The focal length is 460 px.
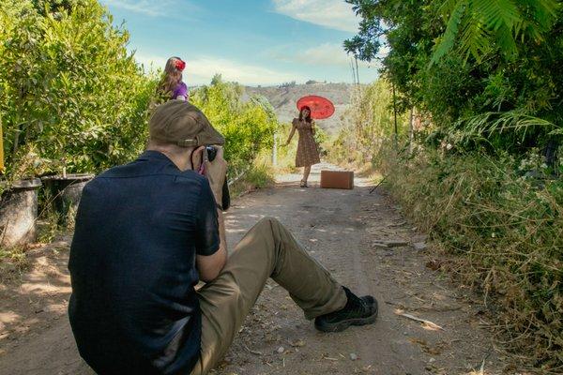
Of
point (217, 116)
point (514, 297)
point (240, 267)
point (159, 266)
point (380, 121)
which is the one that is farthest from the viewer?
point (380, 121)

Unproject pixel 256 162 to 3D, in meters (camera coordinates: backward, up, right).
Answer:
(-11.54, 0.62, -0.62)

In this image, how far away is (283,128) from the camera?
21.2 meters

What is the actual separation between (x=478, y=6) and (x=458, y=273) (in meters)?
3.02

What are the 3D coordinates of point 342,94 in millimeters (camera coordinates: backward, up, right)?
(-47969, 9661, 6360)

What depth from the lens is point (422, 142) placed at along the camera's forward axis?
6.87m

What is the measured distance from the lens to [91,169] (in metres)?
6.24

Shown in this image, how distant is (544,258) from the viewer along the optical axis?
8.81ft

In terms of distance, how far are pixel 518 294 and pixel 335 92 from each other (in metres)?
47.4

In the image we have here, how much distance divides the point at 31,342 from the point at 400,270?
3082mm

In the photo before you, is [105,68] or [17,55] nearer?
[17,55]

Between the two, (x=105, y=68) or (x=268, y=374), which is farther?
(x=105, y=68)

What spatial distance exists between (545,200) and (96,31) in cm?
507

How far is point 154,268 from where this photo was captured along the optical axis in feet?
5.83

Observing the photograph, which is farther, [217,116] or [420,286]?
[217,116]

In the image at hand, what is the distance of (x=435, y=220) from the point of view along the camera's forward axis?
488 centimetres

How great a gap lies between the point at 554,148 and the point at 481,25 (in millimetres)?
3450

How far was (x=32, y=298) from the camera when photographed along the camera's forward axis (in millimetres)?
3729

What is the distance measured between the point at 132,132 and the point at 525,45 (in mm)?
4791

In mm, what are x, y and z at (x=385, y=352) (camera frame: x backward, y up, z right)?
(-2805, -1002, 627)

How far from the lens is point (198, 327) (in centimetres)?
205

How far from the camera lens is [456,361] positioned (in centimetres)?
272

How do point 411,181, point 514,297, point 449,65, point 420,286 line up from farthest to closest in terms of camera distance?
point 411,181 → point 449,65 → point 420,286 → point 514,297
